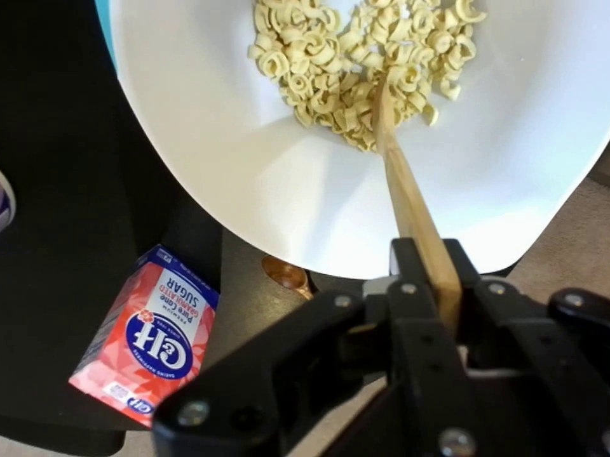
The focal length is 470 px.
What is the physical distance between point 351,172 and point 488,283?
211mm

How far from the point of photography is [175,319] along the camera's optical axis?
1.598ft

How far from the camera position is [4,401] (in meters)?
0.71

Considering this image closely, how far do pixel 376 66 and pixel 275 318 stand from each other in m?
0.36

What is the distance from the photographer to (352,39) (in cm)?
30.8

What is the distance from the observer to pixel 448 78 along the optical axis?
31.5cm

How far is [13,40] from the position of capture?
42.3 cm

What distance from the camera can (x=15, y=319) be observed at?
24.06 inches

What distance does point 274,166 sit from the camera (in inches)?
12.58

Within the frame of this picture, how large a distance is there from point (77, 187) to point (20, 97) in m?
0.10

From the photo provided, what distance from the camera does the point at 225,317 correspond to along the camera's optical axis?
1.936 feet

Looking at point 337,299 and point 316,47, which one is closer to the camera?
point 337,299

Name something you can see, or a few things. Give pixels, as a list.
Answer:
- pale wooden spoon (409,197)

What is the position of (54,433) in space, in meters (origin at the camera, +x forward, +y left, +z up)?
(1.196, 0.608, -0.503)

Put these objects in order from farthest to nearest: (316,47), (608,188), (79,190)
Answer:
(608,188) > (79,190) > (316,47)

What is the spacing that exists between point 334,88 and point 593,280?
1492 millimetres

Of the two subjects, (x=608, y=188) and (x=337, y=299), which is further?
(x=608, y=188)

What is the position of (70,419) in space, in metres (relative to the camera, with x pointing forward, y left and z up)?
(0.728, 0.347, -0.286)
